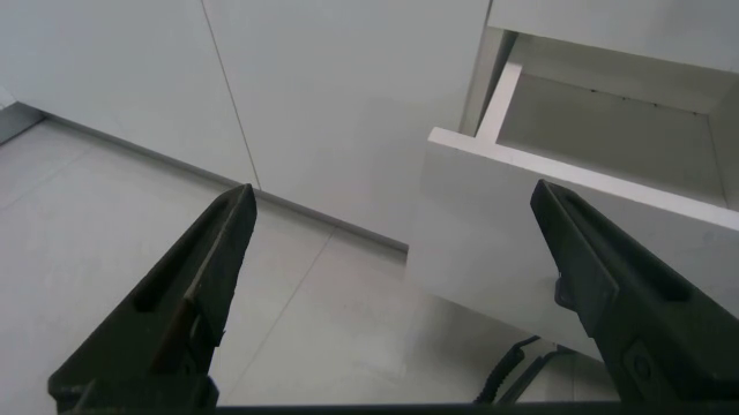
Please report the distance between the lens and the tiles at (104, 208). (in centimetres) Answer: Approximately 81.7 cm.
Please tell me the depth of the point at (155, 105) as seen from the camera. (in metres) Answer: Approximately 0.687 m.
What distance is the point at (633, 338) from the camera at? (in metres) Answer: Approximately 0.080 m.
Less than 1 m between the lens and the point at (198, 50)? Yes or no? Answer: Yes.
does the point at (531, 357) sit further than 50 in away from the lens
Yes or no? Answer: No.
